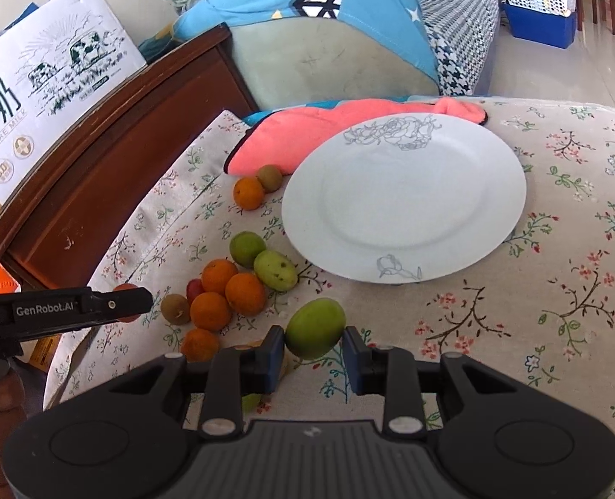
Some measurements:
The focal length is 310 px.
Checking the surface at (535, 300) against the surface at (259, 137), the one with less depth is the surface at (535, 300).
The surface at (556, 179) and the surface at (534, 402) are 23.6 cm apart.
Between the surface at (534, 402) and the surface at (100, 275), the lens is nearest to the surface at (534, 402).
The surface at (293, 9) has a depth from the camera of 34.4 cm.
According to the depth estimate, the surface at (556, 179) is 20.1 cm from the camera.
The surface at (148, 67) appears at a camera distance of 36.3 cm.
